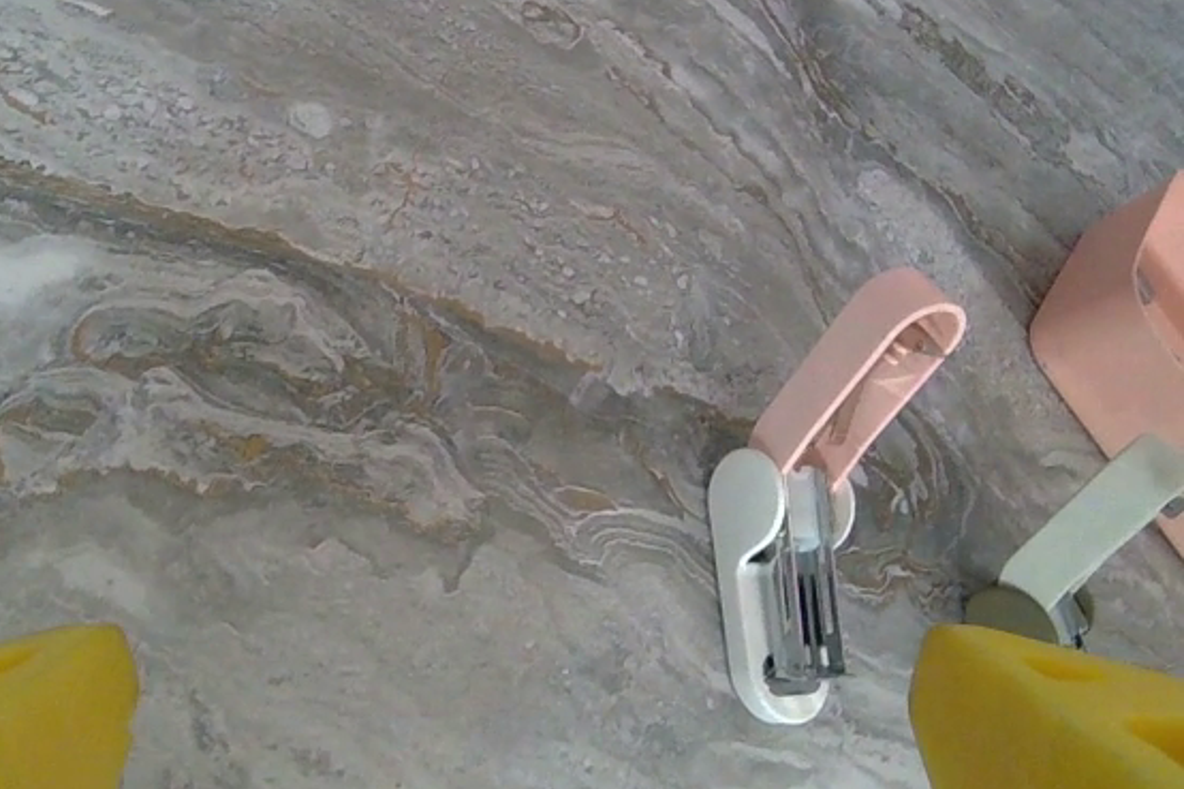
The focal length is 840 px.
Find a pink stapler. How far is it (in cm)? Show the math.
Position in the image: (783, 501)
Opposite edges: (736, 690), (883, 275)
Size in the image = √((883 − 736)² + (690 − 275)²) = 440 px
Actual size ≈ 10.5 cm
Depth = focal length × actual size / size in the image = 840 × 10.5 / 440 = 20.0 cm
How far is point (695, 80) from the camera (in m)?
0.29
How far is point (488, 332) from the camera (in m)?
0.21
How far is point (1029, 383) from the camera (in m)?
0.32
